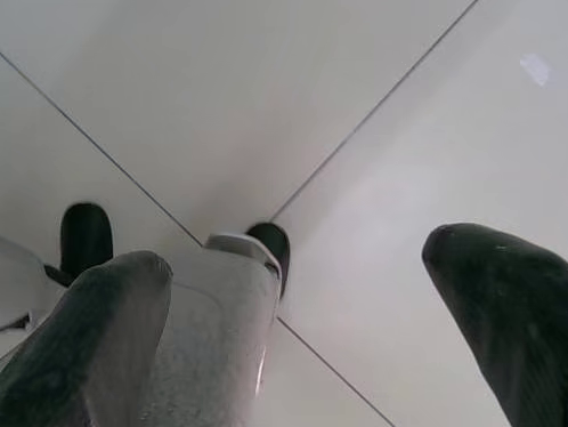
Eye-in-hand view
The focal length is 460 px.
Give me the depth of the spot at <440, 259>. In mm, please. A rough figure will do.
99mm.
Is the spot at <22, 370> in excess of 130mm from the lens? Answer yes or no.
No.
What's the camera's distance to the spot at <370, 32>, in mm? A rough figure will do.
581mm.
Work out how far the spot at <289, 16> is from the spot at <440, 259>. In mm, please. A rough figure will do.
554mm.
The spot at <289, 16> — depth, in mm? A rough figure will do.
590mm.
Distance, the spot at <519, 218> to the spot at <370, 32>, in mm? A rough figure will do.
288mm.
